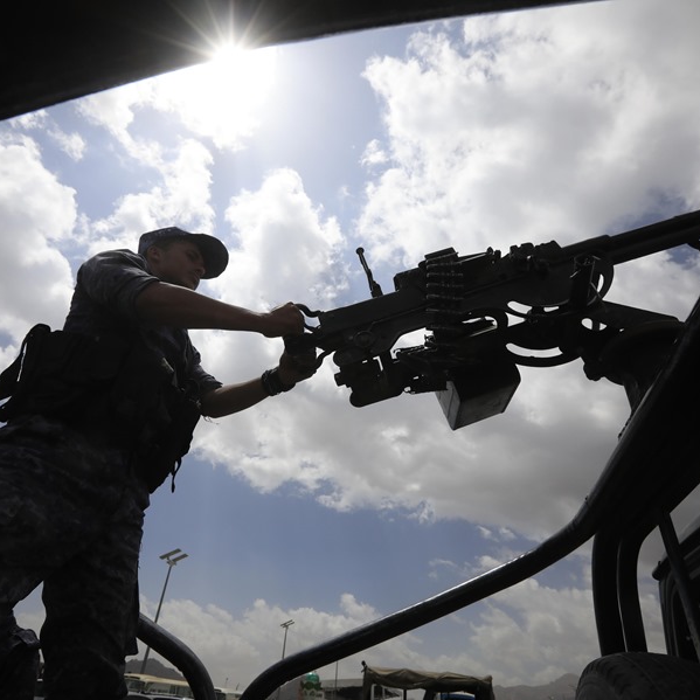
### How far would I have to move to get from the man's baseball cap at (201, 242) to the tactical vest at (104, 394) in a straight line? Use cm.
around 62.6 cm

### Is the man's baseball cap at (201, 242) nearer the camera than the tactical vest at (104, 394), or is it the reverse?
the tactical vest

